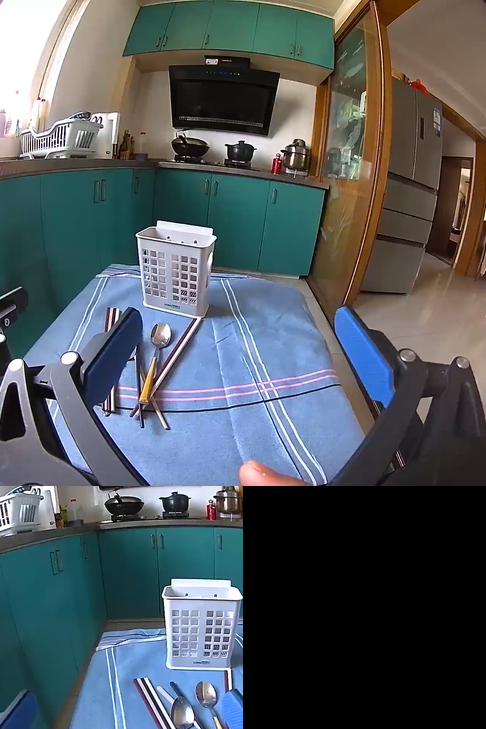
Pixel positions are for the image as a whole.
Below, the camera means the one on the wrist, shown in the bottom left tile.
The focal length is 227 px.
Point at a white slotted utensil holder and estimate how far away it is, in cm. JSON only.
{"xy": [199, 630], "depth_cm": 40.5}
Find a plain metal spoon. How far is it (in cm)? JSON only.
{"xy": [182, 718], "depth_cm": 32.4}
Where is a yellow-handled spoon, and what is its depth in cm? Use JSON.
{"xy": [213, 716], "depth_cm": 32.5}
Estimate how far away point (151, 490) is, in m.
1.78
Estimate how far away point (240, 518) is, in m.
1.70
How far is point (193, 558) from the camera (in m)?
1.54
